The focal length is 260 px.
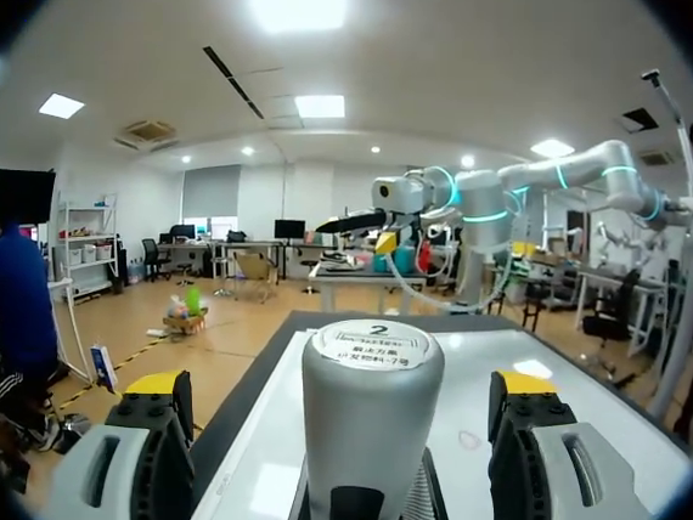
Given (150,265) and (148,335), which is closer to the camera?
(148,335)

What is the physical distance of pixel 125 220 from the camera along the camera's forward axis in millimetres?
3462

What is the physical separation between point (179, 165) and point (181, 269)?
2265 mm

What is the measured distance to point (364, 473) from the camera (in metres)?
0.07

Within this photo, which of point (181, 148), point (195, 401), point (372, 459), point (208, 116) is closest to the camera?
point (372, 459)

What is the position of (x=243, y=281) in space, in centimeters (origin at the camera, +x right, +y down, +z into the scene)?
(-181.4, 37.3, 429.2)

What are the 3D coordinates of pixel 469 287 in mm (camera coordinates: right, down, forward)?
(1136, 248, 2171)

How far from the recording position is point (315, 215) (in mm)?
5134

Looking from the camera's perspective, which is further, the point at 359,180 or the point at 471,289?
the point at 359,180

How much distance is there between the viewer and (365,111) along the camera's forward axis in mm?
3005

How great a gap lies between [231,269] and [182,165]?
104.72 inches

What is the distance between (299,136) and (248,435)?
13.827 feet

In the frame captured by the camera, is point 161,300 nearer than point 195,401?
No

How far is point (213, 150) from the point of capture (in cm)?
397.7

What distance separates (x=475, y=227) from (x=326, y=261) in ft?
4.29

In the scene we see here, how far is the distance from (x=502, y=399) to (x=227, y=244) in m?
5.08

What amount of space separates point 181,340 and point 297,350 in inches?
84.15

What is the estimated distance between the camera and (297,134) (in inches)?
144.56

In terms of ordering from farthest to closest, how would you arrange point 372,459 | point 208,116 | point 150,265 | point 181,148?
point 150,265
point 181,148
point 208,116
point 372,459

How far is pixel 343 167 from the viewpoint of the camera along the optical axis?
5.08 metres

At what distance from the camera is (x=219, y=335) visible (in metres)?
2.20

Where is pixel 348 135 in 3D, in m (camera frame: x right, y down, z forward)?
(0.032, -1.969, 3.732)

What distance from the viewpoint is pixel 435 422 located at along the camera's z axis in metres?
0.27
